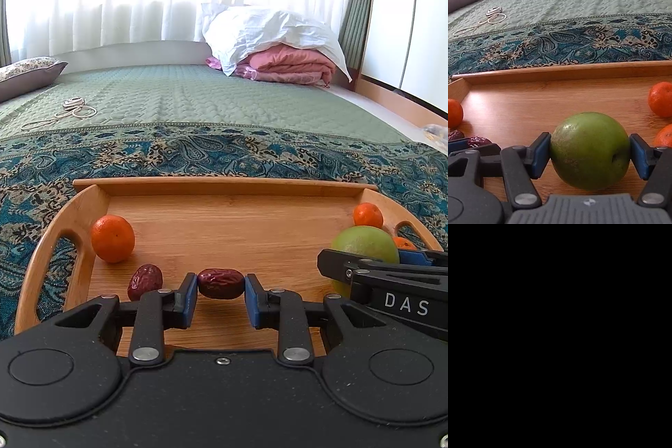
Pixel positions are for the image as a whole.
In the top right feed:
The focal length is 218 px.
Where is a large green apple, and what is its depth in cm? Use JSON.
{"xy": [589, 150], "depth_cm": 11.5}
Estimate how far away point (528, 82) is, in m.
0.290
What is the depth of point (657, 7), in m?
0.514
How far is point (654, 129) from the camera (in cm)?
19.9
